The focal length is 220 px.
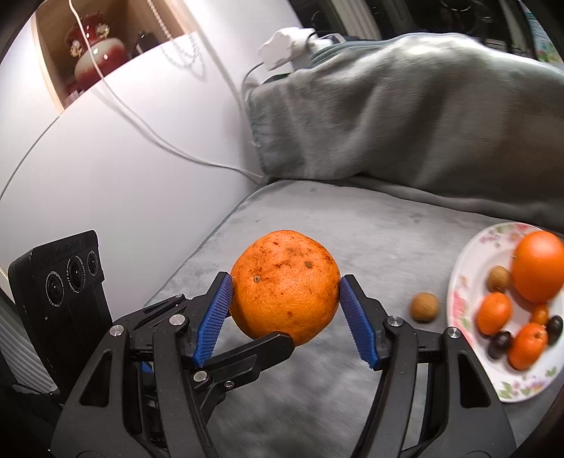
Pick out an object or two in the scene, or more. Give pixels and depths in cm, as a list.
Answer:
- plate (465, 282): 14.0 cm
- grey cushion (353, 239): 26.8 cm
- large orange (286, 287): 10.5 cm

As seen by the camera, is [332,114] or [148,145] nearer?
[332,114]

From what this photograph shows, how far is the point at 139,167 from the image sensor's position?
1.030 feet

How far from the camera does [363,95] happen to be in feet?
0.706

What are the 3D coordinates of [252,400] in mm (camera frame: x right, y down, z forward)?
(-31, 180, 163)

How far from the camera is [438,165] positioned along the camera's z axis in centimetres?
21.6

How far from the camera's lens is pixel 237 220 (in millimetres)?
421

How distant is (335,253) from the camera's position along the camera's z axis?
26.6 centimetres

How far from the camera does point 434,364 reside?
56mm

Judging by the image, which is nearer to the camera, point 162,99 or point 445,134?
point 445,134

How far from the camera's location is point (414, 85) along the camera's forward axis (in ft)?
0.543

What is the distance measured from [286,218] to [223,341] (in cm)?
21.5

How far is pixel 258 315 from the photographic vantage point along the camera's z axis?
0.105 meters

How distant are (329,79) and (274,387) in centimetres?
35.1

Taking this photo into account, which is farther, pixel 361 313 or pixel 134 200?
pixel 134 200

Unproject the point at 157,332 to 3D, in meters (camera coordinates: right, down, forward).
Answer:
(-0.047, 0.041, 0.063)

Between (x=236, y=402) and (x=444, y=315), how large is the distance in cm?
22.6

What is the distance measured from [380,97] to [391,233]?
166mm
